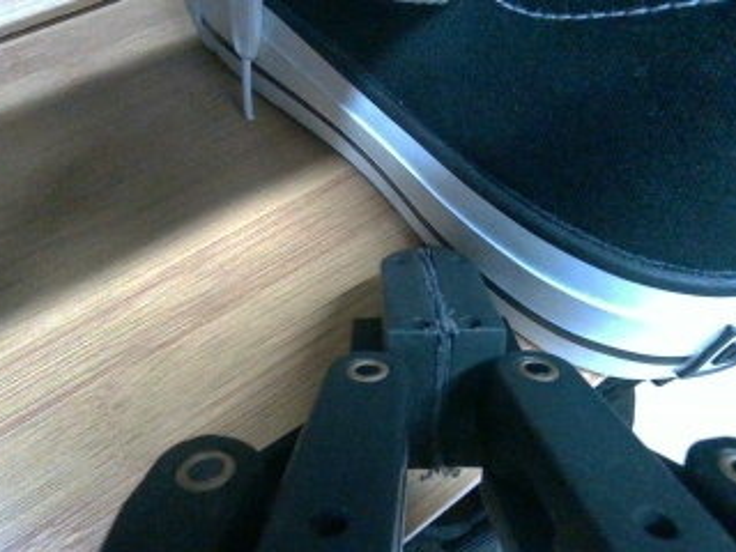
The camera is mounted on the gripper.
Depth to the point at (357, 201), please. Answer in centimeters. I'd say 13.3 centimeters.
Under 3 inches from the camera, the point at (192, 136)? nope
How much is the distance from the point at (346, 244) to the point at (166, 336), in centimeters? I'd say 4.7 centimeters.
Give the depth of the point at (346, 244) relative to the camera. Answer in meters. It's about 0.126 meters away.
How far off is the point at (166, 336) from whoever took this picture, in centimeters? Close to 11.5 centimeters.
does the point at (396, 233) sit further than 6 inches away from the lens nope
